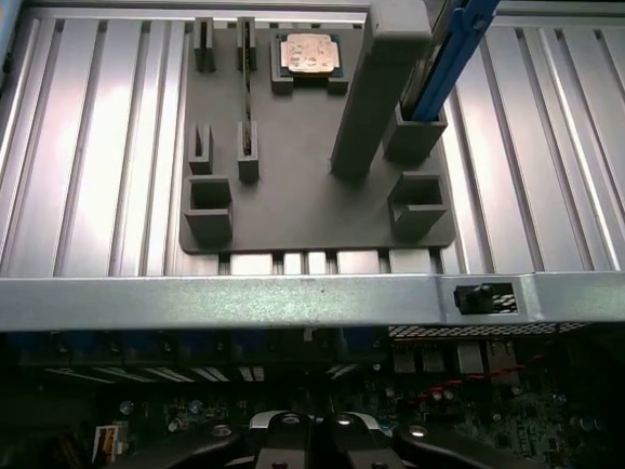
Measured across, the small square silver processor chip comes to 5.1 cm.
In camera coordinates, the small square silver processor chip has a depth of 36.7 cm.
